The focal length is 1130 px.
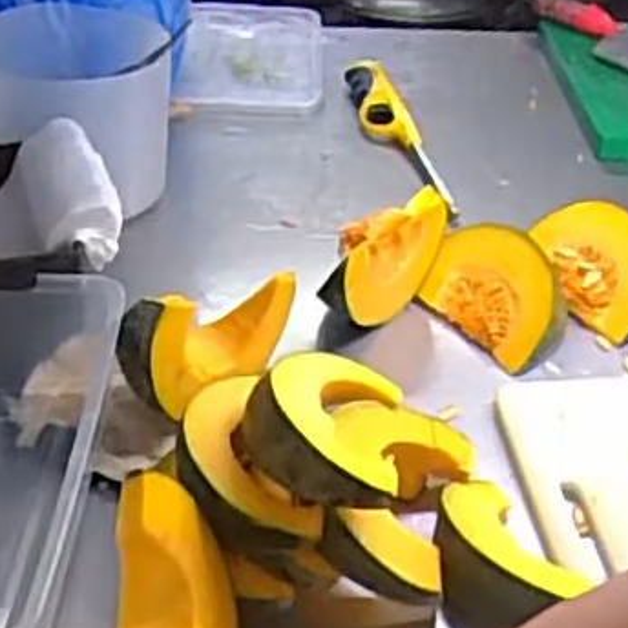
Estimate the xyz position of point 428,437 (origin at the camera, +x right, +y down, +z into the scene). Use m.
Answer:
(0.067, 0.072, 0.660)

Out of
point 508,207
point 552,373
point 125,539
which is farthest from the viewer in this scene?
point 508,207

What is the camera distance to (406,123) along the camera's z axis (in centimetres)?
107.8

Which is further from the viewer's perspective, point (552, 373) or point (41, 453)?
point (552, 373)

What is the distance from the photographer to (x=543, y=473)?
2.225 feet

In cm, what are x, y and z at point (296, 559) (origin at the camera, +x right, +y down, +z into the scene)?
(-0.8, 12.4, 57.9)

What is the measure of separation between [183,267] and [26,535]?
0.334 metres

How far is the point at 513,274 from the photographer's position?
0.808 metres

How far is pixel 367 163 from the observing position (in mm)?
1044

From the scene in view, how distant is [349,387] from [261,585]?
119 millimetres

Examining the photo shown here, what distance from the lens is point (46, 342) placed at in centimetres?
73.3

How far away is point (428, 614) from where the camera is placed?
594 mm

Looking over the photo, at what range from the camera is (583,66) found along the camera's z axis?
116.6cm

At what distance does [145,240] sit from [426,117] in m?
0.355

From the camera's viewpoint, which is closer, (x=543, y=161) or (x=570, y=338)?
(x=570, y=338)

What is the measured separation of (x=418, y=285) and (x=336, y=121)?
1.114ft

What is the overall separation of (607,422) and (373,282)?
18.7 cm

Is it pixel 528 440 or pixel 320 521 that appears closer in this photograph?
pixel 320 521

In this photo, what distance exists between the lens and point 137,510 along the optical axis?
1.771 feet

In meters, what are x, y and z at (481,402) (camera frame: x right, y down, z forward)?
(0.111, 0.058, 0.745)

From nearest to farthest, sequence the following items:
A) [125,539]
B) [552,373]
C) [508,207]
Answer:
[125,539] < [552,373] < [508,207]

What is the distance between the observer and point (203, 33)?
1253mm

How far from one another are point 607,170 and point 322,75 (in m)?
0.340
